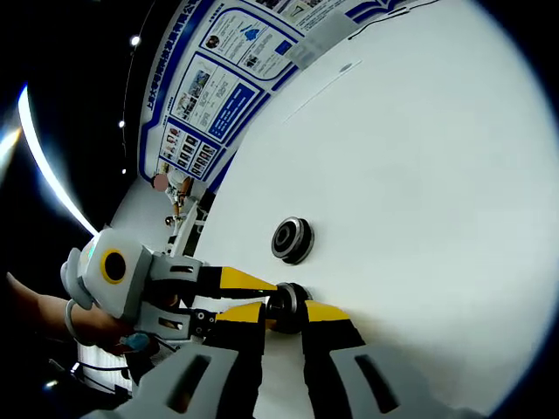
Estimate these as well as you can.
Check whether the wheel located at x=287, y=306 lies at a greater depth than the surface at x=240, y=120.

no

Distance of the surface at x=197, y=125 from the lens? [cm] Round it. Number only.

235

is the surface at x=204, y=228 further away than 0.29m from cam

yes

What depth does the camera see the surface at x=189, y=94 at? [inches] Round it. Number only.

74

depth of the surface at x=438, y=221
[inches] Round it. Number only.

3

